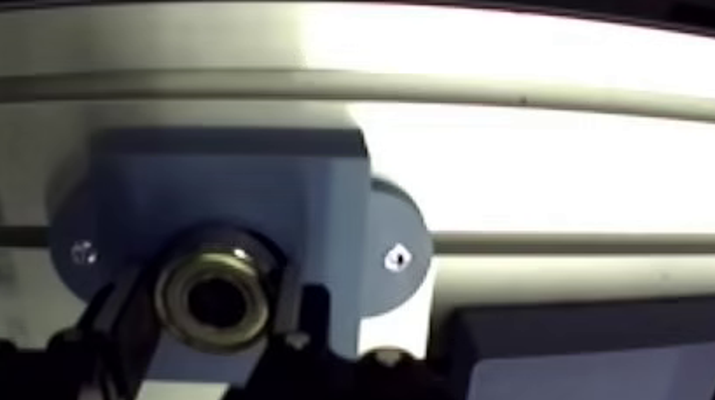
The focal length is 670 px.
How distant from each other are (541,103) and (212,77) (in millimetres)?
100

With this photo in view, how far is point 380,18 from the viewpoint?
184 millimetres

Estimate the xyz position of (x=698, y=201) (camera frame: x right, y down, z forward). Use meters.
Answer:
(0.120, 0.000, 0.214)

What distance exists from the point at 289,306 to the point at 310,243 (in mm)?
29

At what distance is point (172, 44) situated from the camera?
0.596 feet

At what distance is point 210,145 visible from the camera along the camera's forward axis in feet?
0.577

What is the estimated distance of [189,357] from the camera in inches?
7.56

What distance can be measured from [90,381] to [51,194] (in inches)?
3.91

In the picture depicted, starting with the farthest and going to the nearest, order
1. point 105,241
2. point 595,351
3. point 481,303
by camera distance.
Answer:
1. point 481,303
2. point 595,351
3. point 105,241

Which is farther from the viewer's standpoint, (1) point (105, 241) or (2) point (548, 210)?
(2) point (548, 210)

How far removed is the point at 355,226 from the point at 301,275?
21 millimetres

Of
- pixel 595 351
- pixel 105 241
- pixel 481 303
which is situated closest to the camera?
pixel 105 241

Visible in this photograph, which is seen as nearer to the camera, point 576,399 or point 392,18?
point 392,18

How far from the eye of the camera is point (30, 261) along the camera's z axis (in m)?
0.204

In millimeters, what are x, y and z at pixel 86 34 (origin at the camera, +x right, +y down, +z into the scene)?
(-77, -48, 178)

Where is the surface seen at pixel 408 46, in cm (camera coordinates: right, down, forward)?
(1.4, -4.4, 18.7)

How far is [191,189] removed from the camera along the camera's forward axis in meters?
0.174

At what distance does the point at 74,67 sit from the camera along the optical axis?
181 millimetres

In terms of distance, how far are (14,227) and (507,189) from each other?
0.532 feet

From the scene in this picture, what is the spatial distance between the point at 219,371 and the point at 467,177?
96mm

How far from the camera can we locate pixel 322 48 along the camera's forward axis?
18.6cm

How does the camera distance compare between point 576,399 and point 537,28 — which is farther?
point 576,399

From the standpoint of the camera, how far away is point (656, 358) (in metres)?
0.232
